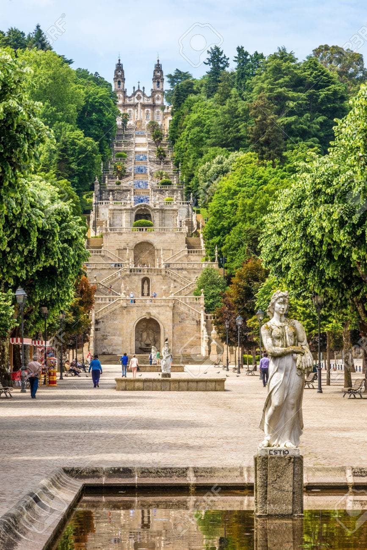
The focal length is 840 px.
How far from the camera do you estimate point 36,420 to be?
2034 centimetres

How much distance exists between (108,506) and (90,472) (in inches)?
57.1

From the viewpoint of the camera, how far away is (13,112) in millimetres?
17156

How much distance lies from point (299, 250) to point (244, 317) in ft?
106

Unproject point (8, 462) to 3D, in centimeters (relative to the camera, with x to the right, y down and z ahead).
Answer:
(-259, 278, 1250)

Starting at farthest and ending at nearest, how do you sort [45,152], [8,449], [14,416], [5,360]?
1. [5,360]
2. [45,152]
3. [14,416]
4. [8,449]

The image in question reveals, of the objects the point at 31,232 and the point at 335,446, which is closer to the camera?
the point at 335,446

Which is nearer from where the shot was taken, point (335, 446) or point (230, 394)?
point (335, 446)

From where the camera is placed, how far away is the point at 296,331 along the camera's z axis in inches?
388

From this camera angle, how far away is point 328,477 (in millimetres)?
11492

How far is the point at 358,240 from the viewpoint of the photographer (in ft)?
89.7

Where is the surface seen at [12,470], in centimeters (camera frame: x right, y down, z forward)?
(-236, 269, 1163)

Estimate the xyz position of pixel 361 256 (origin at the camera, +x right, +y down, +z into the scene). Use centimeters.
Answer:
(569, -59, 2700)

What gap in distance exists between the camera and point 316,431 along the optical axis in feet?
57.1

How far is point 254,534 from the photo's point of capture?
28.5 feet

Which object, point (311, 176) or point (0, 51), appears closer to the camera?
point (0, 51)

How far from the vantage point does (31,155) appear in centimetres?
1748

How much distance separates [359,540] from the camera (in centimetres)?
839

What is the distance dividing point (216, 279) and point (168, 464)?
67.8 m

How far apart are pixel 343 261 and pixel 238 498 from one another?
19.3 metres

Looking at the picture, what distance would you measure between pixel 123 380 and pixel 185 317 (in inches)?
1662

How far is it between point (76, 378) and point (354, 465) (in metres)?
40.8

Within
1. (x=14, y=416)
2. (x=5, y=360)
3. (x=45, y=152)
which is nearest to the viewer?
(x=14, y=416)
